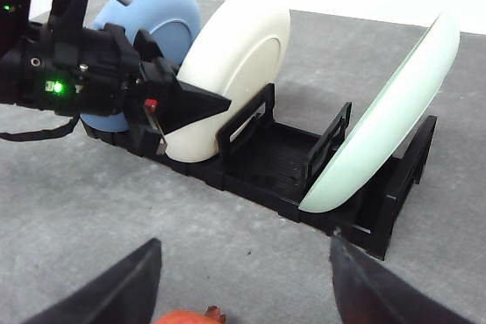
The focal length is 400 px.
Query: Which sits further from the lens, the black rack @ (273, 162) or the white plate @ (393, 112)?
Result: The black rack.
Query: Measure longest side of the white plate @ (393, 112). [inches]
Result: 6.3 inches.
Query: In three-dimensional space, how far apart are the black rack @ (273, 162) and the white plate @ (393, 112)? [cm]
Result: 21.3 centimetres.
